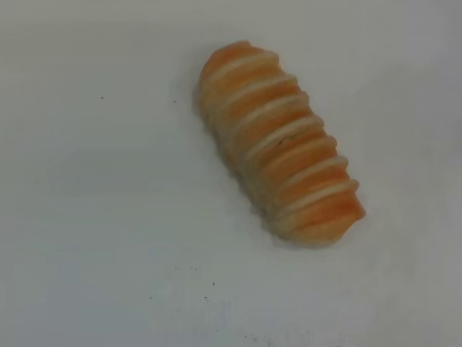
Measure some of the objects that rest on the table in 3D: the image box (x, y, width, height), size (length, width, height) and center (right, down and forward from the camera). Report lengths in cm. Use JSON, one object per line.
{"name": "brown bread roll", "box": [199, 42, 166, 203], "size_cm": [14.3, 5.9, 4.3], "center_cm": [2.7, -1.6, 43.0]}

